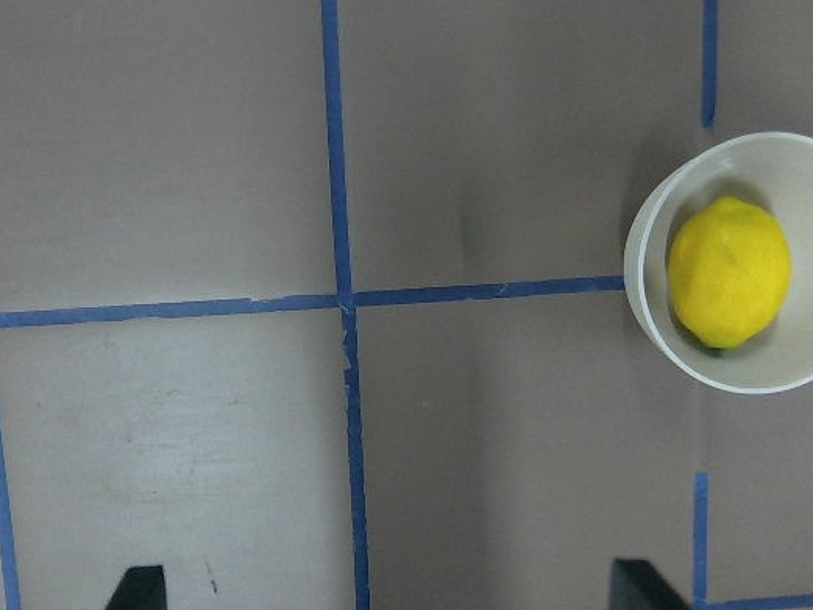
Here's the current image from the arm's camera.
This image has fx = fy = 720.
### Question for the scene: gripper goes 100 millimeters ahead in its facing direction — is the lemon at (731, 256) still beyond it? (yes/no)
yes

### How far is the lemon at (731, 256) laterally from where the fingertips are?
right by 223 millimeters

